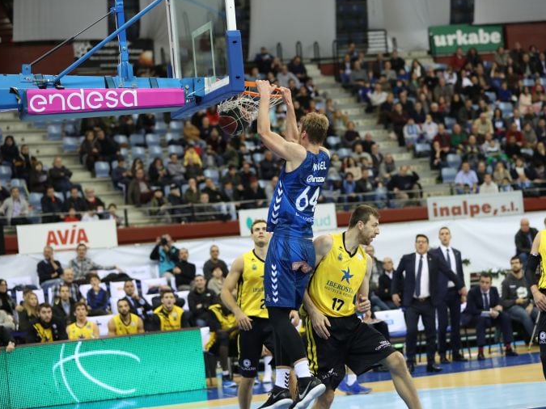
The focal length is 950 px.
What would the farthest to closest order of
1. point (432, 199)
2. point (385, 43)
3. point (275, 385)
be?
point (385, 43) > point (432, 199) > point (275, 385)

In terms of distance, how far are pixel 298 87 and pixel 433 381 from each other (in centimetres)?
1575

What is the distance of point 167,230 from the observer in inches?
846

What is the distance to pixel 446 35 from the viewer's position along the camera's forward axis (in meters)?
32.7

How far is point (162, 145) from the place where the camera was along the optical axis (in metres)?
25.6

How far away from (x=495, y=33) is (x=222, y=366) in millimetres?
22119

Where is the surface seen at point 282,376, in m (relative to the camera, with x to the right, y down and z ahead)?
(0.08, 1.47, 8.08)

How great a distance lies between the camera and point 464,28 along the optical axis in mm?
32984

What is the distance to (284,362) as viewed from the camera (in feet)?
26.9

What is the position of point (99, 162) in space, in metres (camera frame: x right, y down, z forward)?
(-4.28, -1.03, 23.51)

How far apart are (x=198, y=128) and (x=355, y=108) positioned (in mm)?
5844

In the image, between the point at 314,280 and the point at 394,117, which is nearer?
the point at 314,280

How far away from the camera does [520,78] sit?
101ft

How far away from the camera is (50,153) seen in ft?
80.8

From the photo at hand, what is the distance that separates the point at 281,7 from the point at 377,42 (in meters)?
3.53

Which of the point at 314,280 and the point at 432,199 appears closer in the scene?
the point at 314,280

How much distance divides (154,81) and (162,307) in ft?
22.2

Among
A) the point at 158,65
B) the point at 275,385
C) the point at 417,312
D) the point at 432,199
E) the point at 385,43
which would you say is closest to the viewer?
the point at 275,385

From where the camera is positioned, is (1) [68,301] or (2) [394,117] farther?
(2) [394,117]

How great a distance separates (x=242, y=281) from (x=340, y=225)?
12251mm

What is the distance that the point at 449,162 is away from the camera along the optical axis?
2597 centimetres

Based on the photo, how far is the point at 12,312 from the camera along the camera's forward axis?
662 inches

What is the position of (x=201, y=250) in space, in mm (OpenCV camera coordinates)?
(-1482, 969, 19762)
